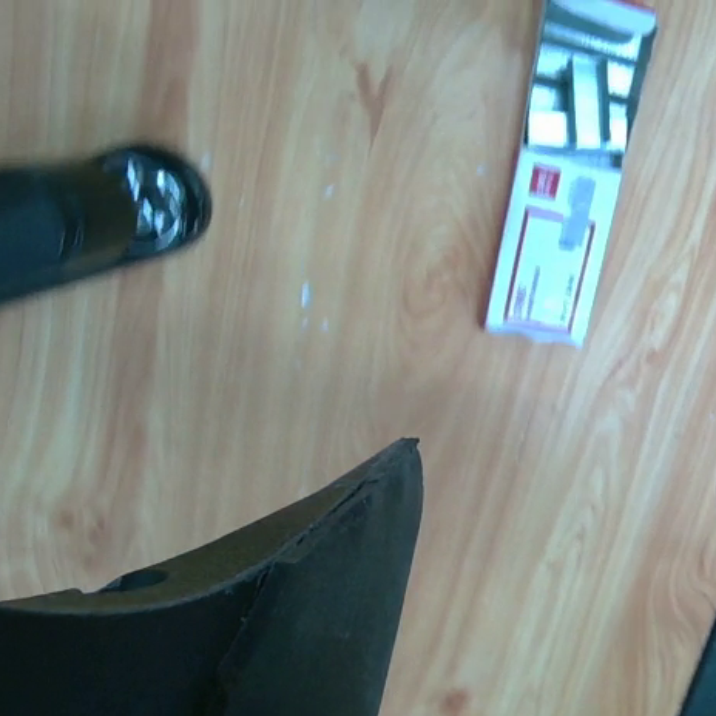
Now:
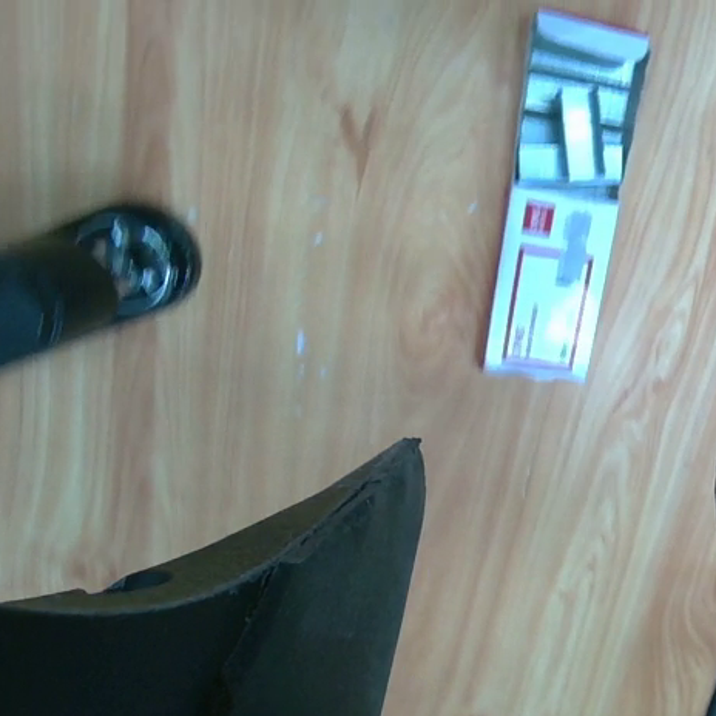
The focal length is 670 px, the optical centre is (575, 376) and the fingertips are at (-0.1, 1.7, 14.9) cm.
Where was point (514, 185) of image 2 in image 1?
[523, 149]
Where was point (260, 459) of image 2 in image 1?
[257, 408]
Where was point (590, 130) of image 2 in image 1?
[598, 100]
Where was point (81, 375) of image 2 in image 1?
[83, 315]
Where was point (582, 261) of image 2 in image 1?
[584, 226]
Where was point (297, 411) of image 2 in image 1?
[297, 363]
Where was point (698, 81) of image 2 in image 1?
[700, 60]
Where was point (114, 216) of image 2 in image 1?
[131, 156]
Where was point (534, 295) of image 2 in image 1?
[537, 257]
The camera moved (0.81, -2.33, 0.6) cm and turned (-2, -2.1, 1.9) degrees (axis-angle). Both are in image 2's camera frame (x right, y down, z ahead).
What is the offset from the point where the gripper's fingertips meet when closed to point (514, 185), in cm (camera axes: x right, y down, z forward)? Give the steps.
In image 1: (523, 149)
Lens distortion: small
Without the rotation = (523, 149) rotated by (2, 2.1, -1.9) degrees = (539, 125)
Disparity in y = 125 - 185 = -60 px
Pixels from centre = 125 - 376 = -251 px
Depth = (focal length × move down - pixels from centre × move ahead) / disparity = (670 × (-2.33) - (-251) × 0.6) / (-60) = (-1561.1 - (-150.6)) / (-60) = -1410.5 / (-60) = 23.5 cm
Right of the camera = (x - centre x) × depth / focal length = (514 - 575) × 23.5 / 670 = -2.1 cm
Down from the camera = (y - centre y) × depth / focal length = (185 - 376) × 23.5 / 670 = -6.7 cm
Offset = (right, down, depth) - fingertips = (-2.1, -6.7, 23.5) - (-0.1, 1.7, 14.9) = (-2.0, -8.4, 8.6) cm
Between the fingers? no
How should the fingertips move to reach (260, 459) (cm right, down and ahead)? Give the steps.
In image 1: (257, 408)
Lens distortion: small
Without the rotation = (257, 408) rotated by (2, 2.1, -1.9) degrees = (288, 394)
Disparity in y = 394 - 459 = -65 px
Pixels from centre = 394 - 376 = 18 px
Depth = (focal length × move down - pixels from centre × move ahead) / disparity = (670 × (-2.33) - 18 × 0.6) / (-65) = (-1561.1 - 10.8) / (-65) = -1571.9 / (-65) = 24.2 cm
Right of the camera = (x - centre x) × depth / focal length = (260 - 575) × 24.2 / 670 = -11.4 cm
Down from the camera = (y - centre y) × depth / focal length = (459 - 376) × 24.2 / 670 = 3.0 cm
Offset = (right, down, depth) - fingertips = (-11.4, 3.0, 24.2) - (-0.1, 1.7, 14.9) = (-11.3, 1.3, 9.3) cm
Between the fingers? no
